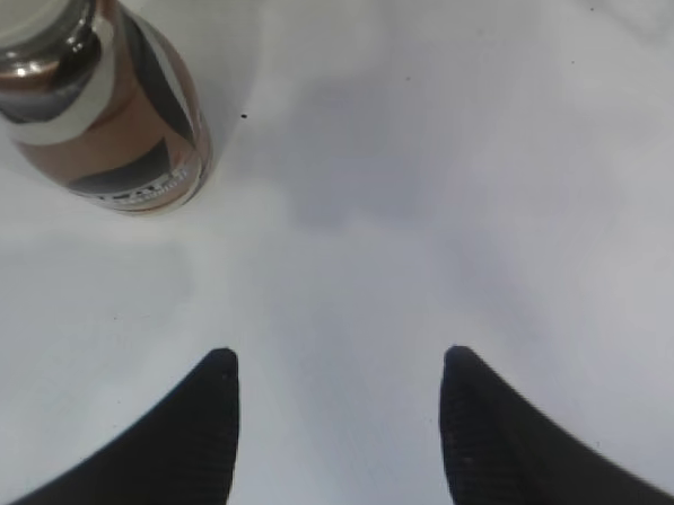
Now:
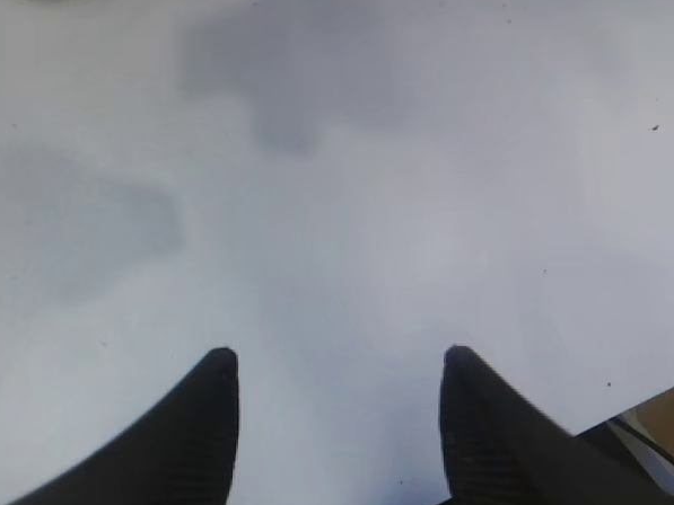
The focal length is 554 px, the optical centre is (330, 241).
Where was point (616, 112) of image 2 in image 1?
[651, 287]
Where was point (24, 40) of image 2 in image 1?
[130, 247]
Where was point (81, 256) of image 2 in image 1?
hidden
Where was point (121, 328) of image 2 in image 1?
hidden
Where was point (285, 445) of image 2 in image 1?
out of view
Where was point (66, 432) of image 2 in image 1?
out of view
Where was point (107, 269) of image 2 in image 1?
hidden
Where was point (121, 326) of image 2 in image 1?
hidden
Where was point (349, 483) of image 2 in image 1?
out of view
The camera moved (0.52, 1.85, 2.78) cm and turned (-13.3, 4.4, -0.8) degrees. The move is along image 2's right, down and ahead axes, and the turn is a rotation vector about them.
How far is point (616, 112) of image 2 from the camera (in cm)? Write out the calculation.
Match in image 1: (651, 287)
Lens distortion: small
Corrected for the turn = (651, 287) rotated by (13.3, -4.4, 0.8) degrees = (599, 162)
Shift in y = 162 - 112 = 50 px
Pixels from centre = 162 - 241 = -79 px
Depth = (focal length * move down - pixels from centre * move ahead) / shift = (554 * 1.85 - (-79) * 2.78) / 50 = (1024.9 - (-219.62)) / 50 = 1244.52 / 50 = 24.9 cm
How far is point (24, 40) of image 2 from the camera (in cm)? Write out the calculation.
Match in image 1: (130, 247)
Lens distortion: small
Corrected for the turn = (130, 247) rotated by (13.3, -4.4, 0.8) degrees = (75, 111)
Shift in y = 111 - 40 = 71 px
Pixels from centre = 111 - 241 = -130 px
Depth = (focal length * move down - pixels from centre * move ahead) / shift = (554 * 1.85 - (-130) * 2.78) / 71 = (1024.9 - (-361.4)) / 71 = 1386.3 / 71 = 19.5 cm
